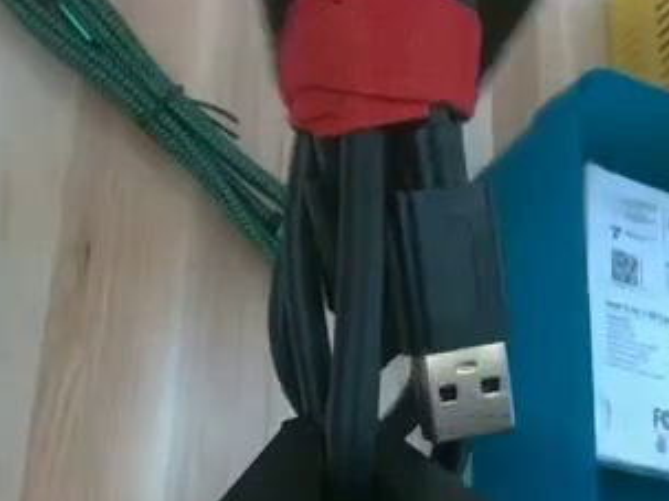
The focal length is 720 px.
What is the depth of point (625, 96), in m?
0.26
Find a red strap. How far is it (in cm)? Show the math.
Location: (378, 58)
Endpoints: (281, 54), (478, 54)
Size in pixels = 478 − 281 = 197 px
Real size ≈ 2.7 cm
Depth = focal length × real size / size in pixels = 720 × 2.7 / 197 = 9.9 cm
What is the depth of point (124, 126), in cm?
25.1
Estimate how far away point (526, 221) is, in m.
0.26
